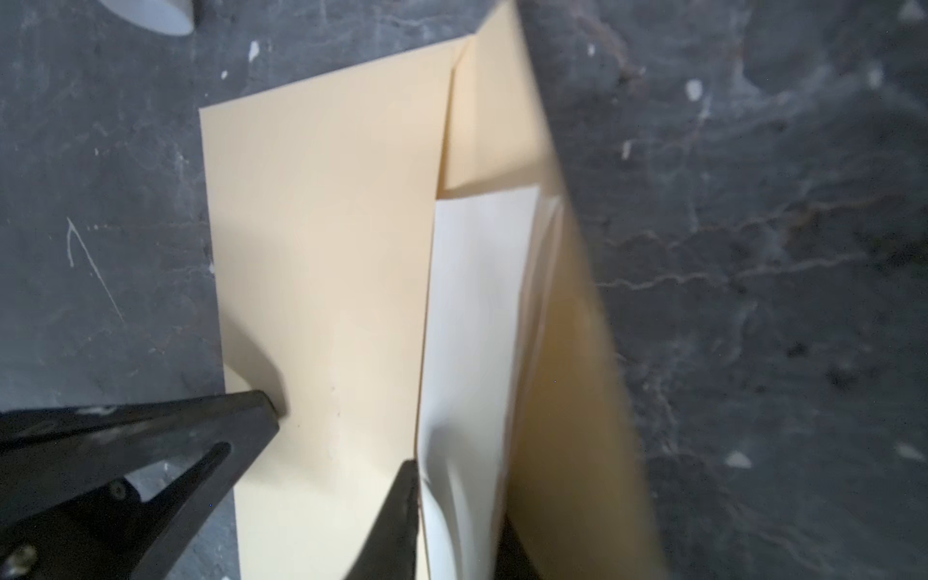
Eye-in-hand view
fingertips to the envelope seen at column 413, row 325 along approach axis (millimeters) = 22
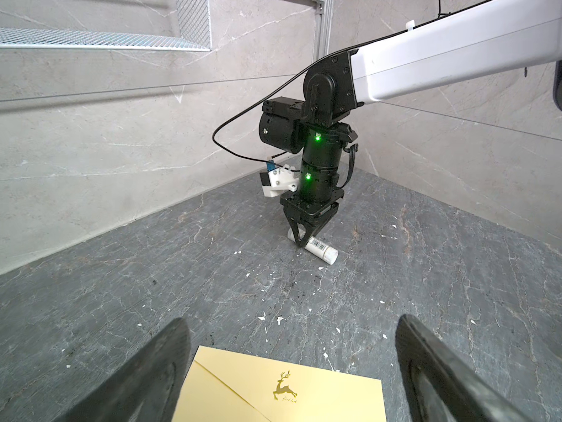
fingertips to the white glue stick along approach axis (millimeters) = 267
